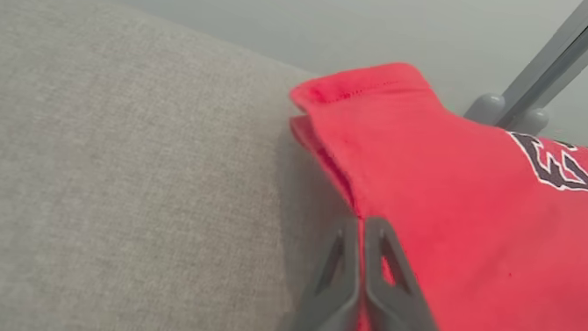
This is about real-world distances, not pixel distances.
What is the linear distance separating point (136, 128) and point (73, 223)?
0.164ft

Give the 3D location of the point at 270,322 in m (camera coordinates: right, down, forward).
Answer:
(-0.008, 0.055, 0.149)

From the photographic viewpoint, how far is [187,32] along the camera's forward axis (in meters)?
0.246

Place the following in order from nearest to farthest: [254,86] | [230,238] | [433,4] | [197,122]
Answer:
[230,238] → [197,122] → [254,86] → [433,4]

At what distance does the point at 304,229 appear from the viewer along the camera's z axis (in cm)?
17.8

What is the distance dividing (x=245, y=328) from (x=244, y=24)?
1.406 ft

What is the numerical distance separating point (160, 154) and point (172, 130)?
0.016 metres

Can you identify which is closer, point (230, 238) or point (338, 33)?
point (230, 238)

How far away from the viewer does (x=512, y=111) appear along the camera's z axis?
552 mm

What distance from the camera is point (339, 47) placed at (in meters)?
0.519

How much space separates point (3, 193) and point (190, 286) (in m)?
0.069

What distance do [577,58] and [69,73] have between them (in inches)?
20.87

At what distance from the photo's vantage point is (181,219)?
0.167m

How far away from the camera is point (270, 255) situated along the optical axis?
6.54 inches

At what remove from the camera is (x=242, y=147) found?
20.0 centimetres

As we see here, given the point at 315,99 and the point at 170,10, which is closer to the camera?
the point at 315,99

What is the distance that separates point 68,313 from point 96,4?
0.538 ft

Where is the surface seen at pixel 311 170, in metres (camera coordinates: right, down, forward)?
(0.009, 0.003, 0.202)

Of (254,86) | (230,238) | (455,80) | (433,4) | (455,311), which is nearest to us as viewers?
(455,311)

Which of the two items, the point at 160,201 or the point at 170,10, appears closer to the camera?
the point at 160,201

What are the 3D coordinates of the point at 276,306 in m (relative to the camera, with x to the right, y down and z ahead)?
(-0.006, 0.051, 0.153)

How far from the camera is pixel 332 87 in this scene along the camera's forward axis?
7.53 inches

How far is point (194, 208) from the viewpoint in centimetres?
17.2
